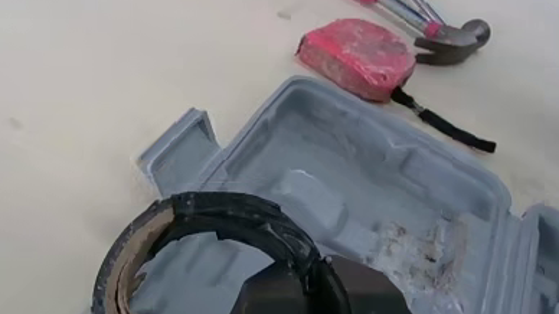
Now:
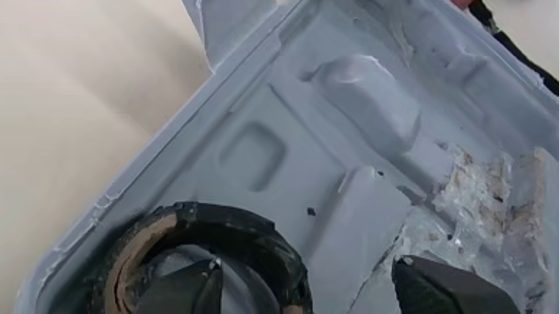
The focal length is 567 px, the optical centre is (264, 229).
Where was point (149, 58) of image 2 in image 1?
[135, 202]
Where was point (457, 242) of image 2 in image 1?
hidden
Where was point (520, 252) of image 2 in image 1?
[444, 301]
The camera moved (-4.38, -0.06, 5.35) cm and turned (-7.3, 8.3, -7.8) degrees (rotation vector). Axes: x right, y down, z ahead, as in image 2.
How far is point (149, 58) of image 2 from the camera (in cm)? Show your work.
Match in image 1: (135, 202)
Lens distortion: small
Without the rotation = (135, 202) rotated by (7.3, -8.3, 7.8) degrees = (53, 102)
Disparity in x = 53 − 149 = -96 px
Pixels from centre = 53 − 264 = -211 px
Depth = (focal length × move right − pixels from centre × move ahead) / disparity = (567 × (-4.38) − (-211) × 5.35) / (-96) = (-2483.46 − (-1128.85)) / (-96) = -1354.61 / (-96) = 14.1 cm
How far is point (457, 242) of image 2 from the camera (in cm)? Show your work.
Match in image 1: hidden, so can't triangulate
Depth by eye ≈ 16.2 cm
